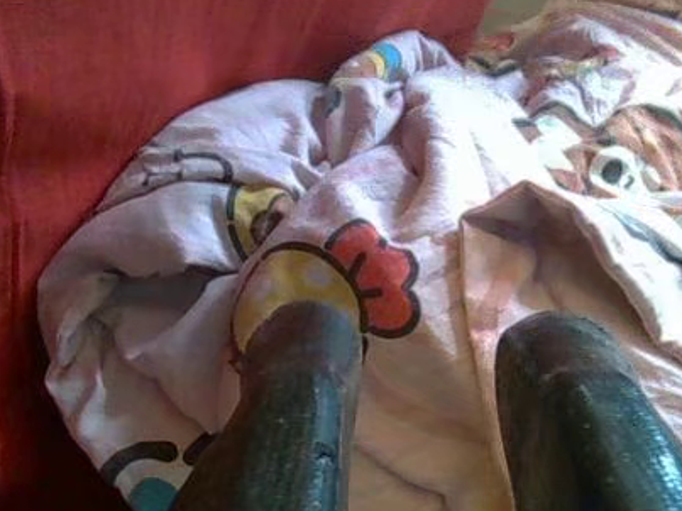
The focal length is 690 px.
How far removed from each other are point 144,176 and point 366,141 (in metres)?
0.119

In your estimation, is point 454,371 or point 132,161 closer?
point 454,371

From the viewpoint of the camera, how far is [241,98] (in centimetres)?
40.6

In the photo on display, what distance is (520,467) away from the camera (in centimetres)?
8.7

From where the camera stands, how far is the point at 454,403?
0.869 ft

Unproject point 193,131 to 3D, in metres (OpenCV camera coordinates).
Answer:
(-0.077, -0.065, 0.367)

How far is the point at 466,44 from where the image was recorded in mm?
753

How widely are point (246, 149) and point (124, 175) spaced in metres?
0.062

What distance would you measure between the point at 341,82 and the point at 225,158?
119 millimetres

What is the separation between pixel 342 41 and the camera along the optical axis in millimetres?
495

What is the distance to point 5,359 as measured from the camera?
31.2 cm

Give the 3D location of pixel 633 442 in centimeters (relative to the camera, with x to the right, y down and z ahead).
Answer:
(2.8, 1.8, 6.2)

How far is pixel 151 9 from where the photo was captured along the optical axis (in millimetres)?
304

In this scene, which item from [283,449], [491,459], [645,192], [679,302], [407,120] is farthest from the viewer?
[645,192]

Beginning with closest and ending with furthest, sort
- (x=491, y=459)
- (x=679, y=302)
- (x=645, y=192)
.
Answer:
1. (x=491, y=459)
2. (x=679, y=302)
3. (x=645, y=192)

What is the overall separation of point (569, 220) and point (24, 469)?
10.93 inches

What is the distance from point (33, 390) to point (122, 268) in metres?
0.071

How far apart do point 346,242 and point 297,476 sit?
9.49 inches

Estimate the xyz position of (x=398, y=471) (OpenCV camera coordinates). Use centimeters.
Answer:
(2.3, 8.7, 26.8)

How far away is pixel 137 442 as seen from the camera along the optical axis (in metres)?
0.301

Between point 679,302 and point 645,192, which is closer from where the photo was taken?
point 679,302

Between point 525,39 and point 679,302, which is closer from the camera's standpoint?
point 679,302

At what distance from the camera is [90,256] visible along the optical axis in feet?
1.078
